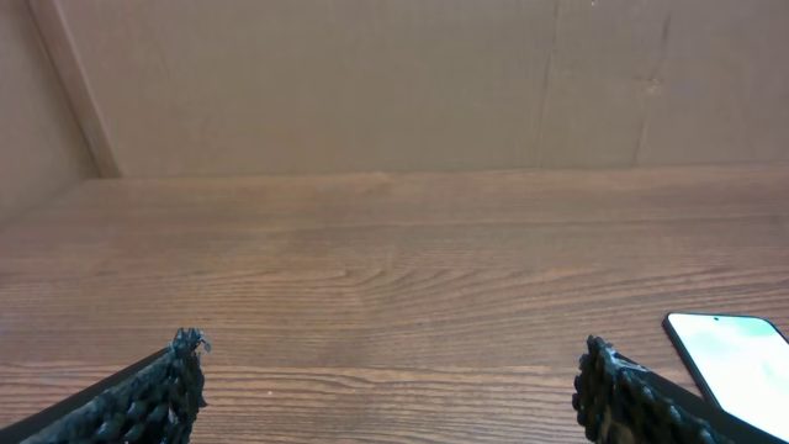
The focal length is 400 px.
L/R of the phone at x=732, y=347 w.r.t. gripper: right
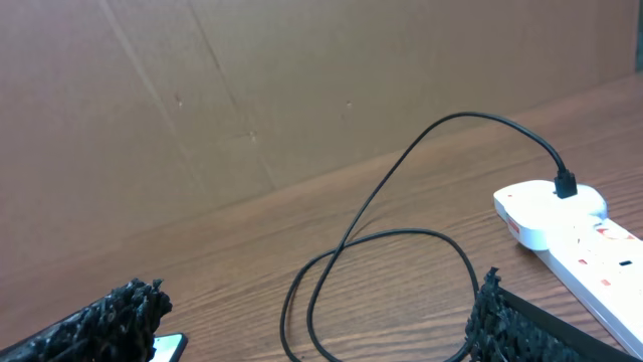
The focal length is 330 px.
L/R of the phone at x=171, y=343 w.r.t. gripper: left
